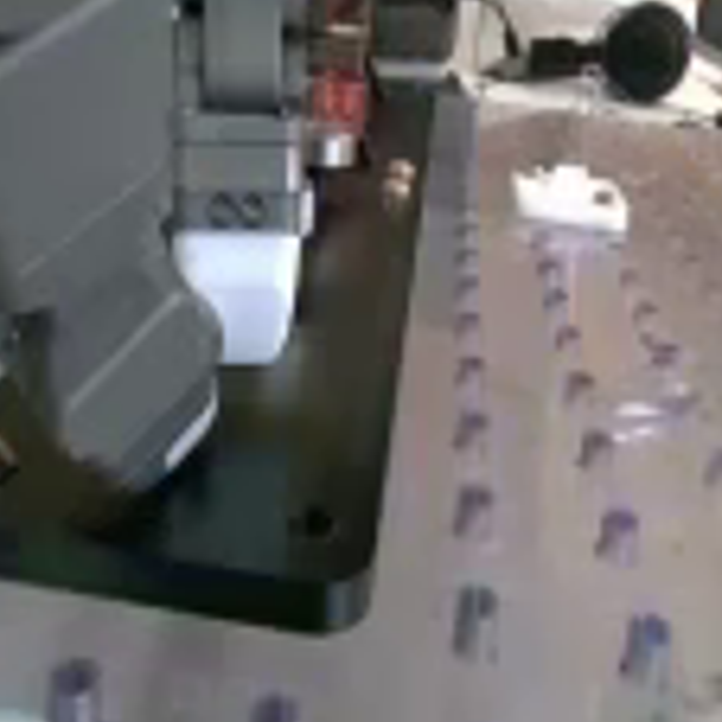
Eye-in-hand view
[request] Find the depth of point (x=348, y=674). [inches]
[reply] approx. 4.7 in
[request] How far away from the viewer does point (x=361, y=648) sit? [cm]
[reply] approx. 12.2 cm
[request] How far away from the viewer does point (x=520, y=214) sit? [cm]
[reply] approx. 31.1 cm
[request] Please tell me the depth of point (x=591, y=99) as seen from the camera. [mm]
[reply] approx. 1086 mm
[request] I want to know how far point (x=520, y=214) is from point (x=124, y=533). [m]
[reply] approx. 0.215 m
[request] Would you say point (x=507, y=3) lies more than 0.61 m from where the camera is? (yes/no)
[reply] yes
